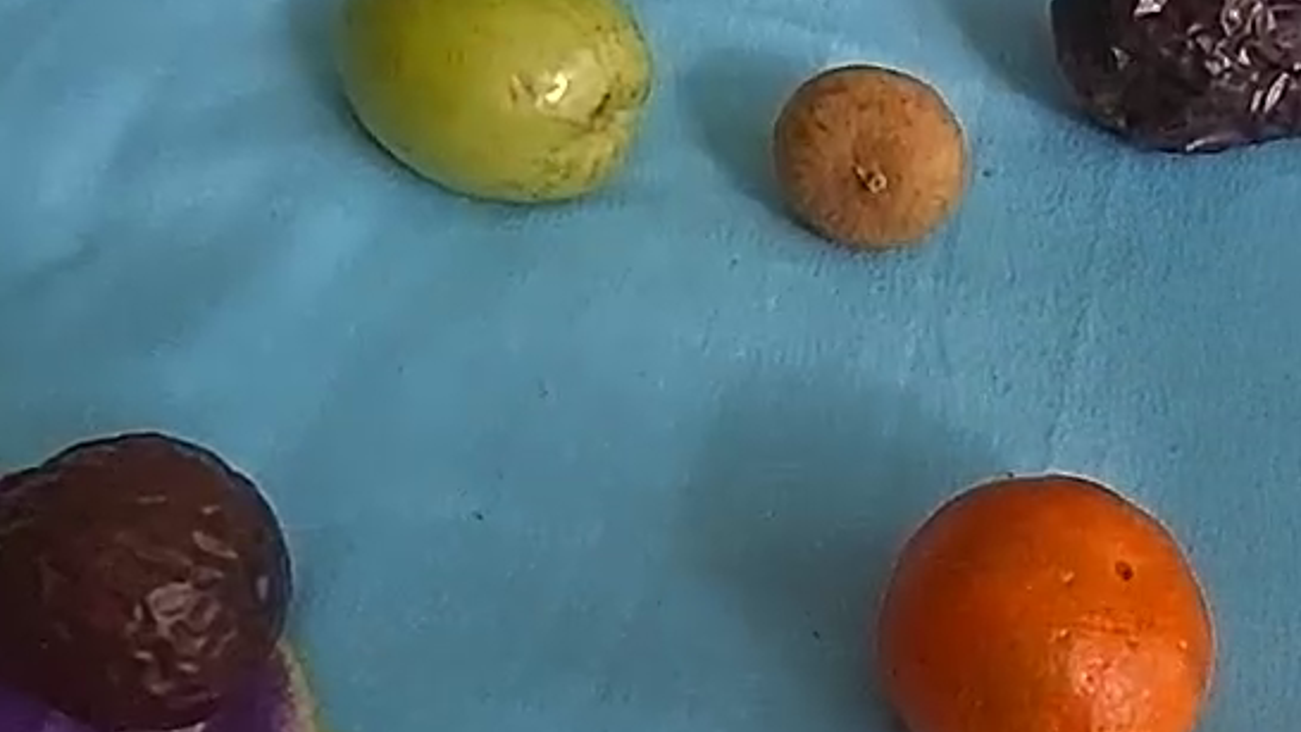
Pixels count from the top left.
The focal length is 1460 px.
Of the green fruit at x=499, y=60 and the small brown fruit at x=868, y=149, the narrower object in reality is the small brown fruit.
The way the dark wrinkled fruit at x=117, y=578 must go, vertically in the frame, to land at the green fruit at x=499, y=60 is up.
Carrying the dark wrinkled fruit at x=117, y=578 to the small brown fruit at x=868, y=149 means a horizontal move to the right in the frame.
Centring the dark date horizontally in the photo means moving it to the left.
As the camera sees it, getting the dark date at x=1225, y=36 to the green fruit at x=499, y=60 takes a move of 10.1 centimeters to the left, 0.7 centimeters down and 0.5 centimeters back.
Considering only the image's vertical axis, the way the dark wrinkled fruit at x=117, y=578 lies from the small brown fruit at x=868, y=149 is down.
